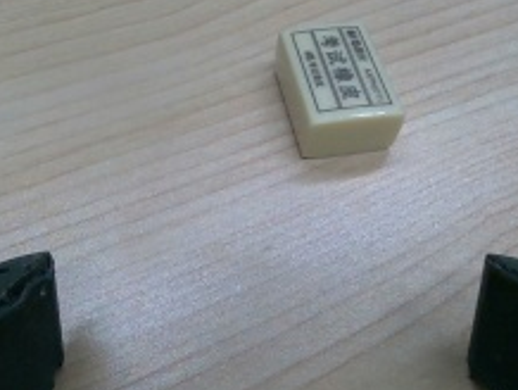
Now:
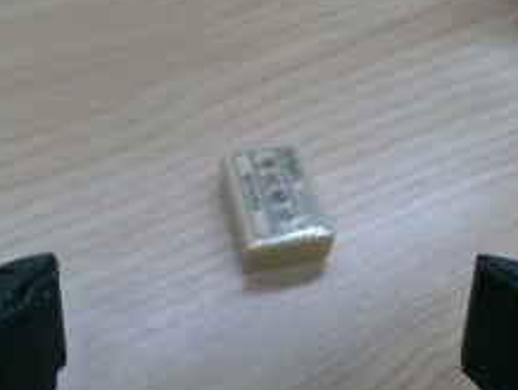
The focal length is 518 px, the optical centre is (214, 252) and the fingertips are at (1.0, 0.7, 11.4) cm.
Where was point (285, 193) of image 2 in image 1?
[350, 70]
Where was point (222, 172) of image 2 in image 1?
[278, 53]
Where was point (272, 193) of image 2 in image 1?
[336, 70]
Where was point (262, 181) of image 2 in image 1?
[325, 58]
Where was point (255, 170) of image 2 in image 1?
[316, 47]
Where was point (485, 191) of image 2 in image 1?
out of view
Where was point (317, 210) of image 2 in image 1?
[385, 90]
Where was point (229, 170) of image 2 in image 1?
[287, 47]
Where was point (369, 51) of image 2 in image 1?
out of view
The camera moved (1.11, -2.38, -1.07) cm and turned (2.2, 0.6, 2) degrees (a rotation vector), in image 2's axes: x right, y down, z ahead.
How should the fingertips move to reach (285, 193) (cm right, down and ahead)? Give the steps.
In image 1: (350, 70)
Lens distortion: small
Without the rotation = (350, 70) rotated by (-2.2, -0.6, -2) degrees = (337, 88)
Disparity in y = 88 − 193 = -105 px
Pixels from centre = 88 − 252 = -164 px
Depth = (focal length × move down − pixels from centre × move ahead) ÷ disparity = (518 × (-2.38) − (-164) × (-1.07)) ÷ (-105) = (-1232.84 − 175.48) ÷ (-105) = -1408.32 ÷ (-105) = 13.4 cm
Right of the camera = (x − centre x) × depth ÷ focal length = (285 − 214) × 13.4 ÷ 518 = 1.8 cm
Down from the camera = (y − centre y) × depth ÷ focal length = (193 − 252) × 13.4 ÷ 518 = -1.5 cm
From the fingertips = (right, down, depth) − fingertips = (1.8, -1.5, 13.4) − (1.0, 0.7, 11.4) = (0.8, -2.2, 2.0) cm
If I closed now, would that point be between the fingertips? no
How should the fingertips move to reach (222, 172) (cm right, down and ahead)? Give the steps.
In image 1: (278, 53)
Lens distortion: small
Without the rotation = (278, 53) rotated by (-2.2, -0.6, -2) degrees = (265, 74)
Disparity in y = 74 − 172 = -98 px
Pixels from centre = 74 − 252 = -178 px
Depth = (focal length × move down − pixels from centre × move ahead) ÷ disparity = (518 × (-2.38) − (-178) × (-1.07)) ÷ (-98) = (-1232.84 − 190.46) ÷ (-98) = -1423.3 ÷ (-98) = 14.5 cm
Right of the camera = (x − centre x) × depth ÷ focal length = (222 − 214) × 14.5 ÷ 518 = 0.2 cm
Down from the camera = (y − centre y) × depth ÷ focal length = (172 − 252) × 14.5 ÷ 518 = -2.2 cm
From the fingertips = (right, down, depth) − fingertips = (0.2, -2.2, 14.5) − (1.0, 0.7, 11.4) = (-0.8, -2.9, 3.1) cm
If I closed now, would that point be between the fingertips? no
